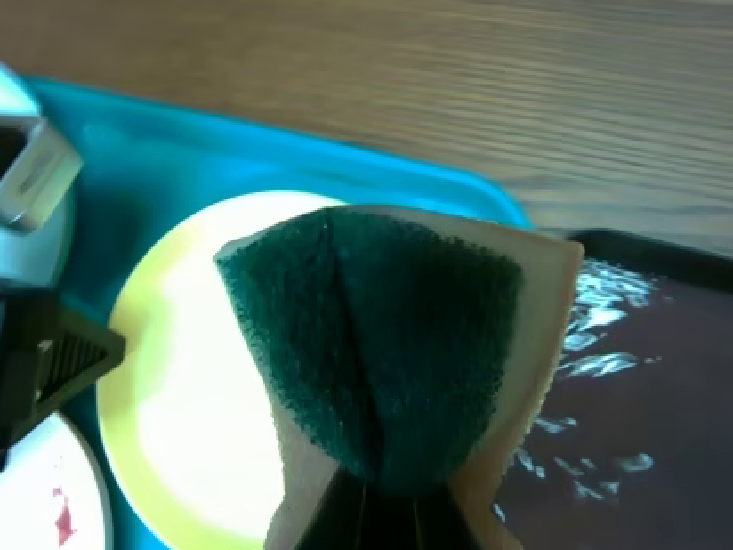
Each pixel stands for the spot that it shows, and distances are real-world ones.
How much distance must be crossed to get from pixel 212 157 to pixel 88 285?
0.101 m

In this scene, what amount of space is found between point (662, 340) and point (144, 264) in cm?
25.5

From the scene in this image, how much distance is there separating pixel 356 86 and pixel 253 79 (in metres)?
0.059

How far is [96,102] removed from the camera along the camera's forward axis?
1.073ft

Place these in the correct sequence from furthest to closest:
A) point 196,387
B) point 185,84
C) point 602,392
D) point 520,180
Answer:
point 185,84
point 196,387
point 520,180
point 602,392

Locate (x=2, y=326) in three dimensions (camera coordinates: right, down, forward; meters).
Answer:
(-0.128, 0.018, 0.207)

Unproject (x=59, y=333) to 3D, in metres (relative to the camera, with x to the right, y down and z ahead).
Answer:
(-0.133, 0.026, 0.255)

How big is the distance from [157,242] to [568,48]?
0.777 feet

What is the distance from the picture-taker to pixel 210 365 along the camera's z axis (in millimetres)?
303

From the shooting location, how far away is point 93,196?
333 mm

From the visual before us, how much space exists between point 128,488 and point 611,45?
1.071 feet

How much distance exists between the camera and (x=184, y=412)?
304 mm

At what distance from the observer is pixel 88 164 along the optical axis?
1.103 feet

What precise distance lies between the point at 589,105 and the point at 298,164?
0.486 ft

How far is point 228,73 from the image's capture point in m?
0.322

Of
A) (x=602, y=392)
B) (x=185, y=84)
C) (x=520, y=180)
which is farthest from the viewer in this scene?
(x=185, y=84)

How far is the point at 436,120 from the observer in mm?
292

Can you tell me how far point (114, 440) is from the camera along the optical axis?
30.3cm

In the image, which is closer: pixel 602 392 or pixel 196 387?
pixel 602 392

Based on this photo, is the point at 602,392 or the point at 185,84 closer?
the point at 602,392

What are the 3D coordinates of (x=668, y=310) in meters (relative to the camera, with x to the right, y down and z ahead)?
(0.136, 0.016, 0.254)

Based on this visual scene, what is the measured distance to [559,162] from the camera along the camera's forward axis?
0.903 ft

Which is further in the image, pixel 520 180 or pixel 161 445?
pixel 161 445
